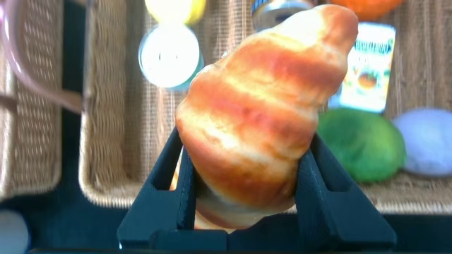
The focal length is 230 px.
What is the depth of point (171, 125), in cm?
27.2
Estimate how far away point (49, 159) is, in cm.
27.0
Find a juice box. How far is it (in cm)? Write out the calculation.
Pixel: (361, 94)
Opposite edges: (356, 108), (368, 22)
Span in pixels = √((368 − 356)² + (108 − 22)²) = 87 px
Physical span ≈ 8.2 cm
Distance from the camera = focal length × physical span ÷ span in pixels = 230 × 8.2 ÷ 87 = 21.7 cm
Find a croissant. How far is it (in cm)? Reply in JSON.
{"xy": [247, 109], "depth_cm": 8.1}
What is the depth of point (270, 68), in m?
0.08
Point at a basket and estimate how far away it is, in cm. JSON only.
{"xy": [128, 116], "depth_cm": 27.6}
